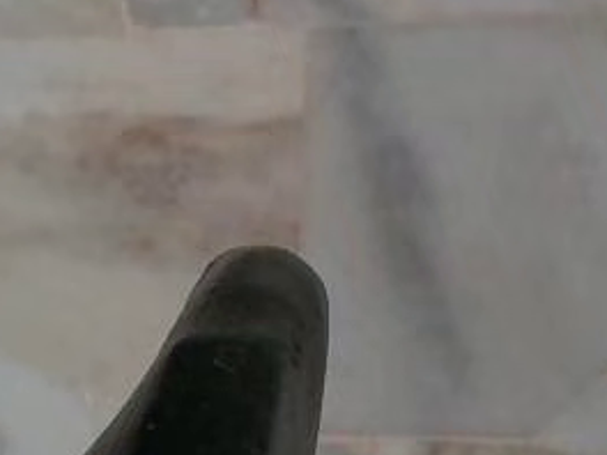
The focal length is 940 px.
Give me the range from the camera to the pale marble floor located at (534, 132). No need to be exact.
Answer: 68 centimeters
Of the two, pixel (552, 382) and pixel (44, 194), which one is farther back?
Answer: pixel (44, 194)
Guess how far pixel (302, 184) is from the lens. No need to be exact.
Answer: 72 centimeters
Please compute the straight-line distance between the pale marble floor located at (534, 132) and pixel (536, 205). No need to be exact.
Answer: 6 centimeters
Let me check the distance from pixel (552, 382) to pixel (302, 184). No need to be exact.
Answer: 24 centimeters
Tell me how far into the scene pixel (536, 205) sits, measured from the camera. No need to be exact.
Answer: 67 centimeters
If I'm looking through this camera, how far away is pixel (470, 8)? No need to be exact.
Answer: 71 centimeters
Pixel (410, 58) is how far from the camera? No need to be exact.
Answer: 71 centimeters
